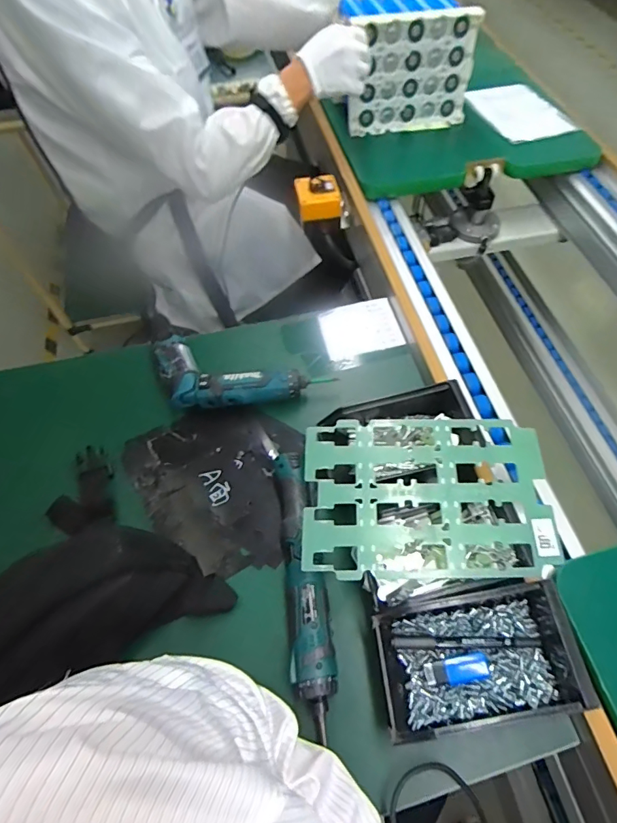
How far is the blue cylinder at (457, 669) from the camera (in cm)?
40.5
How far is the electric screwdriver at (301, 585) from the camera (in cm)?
48.3
